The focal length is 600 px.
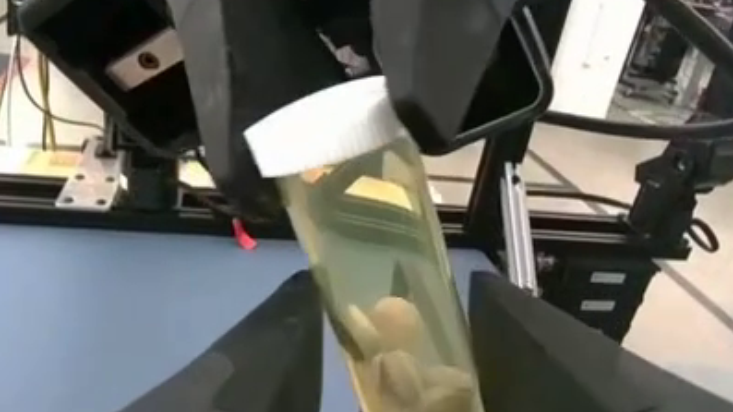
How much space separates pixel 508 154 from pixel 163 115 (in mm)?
498

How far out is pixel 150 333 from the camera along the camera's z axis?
17.68 inches

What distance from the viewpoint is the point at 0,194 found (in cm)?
56.2

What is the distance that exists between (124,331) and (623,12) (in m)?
3.848

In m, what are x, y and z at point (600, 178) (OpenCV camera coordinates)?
(1.319, -0.158, 3.416)

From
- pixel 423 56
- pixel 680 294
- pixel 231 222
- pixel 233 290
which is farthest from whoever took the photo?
pixel 680 294

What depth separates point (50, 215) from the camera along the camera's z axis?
55.4 cm

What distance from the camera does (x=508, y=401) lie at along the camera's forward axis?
0.087 meters

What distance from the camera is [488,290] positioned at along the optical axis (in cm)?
9.6

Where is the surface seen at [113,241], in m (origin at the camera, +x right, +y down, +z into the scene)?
(-0.237, 0.033, 0.550)

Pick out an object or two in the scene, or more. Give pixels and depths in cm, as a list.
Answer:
- pale amber bottle (383,289): 8.7 cm

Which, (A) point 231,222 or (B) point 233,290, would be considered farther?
(A) point 231,222

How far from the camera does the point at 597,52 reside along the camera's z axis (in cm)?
376.7

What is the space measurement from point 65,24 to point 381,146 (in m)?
0.125

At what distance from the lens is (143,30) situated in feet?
0.549

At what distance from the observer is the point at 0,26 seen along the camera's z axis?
3.652 m

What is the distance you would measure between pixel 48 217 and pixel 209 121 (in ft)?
1.765

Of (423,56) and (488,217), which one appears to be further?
(488,217)
